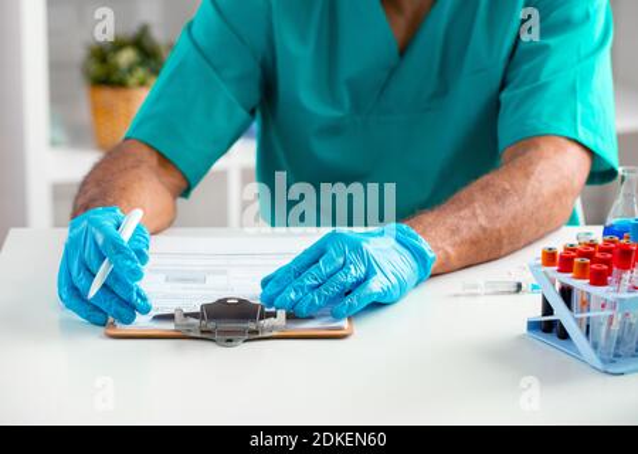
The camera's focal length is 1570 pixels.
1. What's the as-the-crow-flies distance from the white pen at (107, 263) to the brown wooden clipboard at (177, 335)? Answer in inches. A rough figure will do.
4 in.
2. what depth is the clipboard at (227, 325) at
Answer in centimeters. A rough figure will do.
138 cm.
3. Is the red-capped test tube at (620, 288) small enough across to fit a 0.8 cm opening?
No.
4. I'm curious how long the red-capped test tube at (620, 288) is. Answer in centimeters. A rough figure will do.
10 cm.
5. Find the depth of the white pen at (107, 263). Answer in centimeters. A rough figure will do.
145 cm.
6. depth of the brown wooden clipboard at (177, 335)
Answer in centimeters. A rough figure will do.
139 cm.
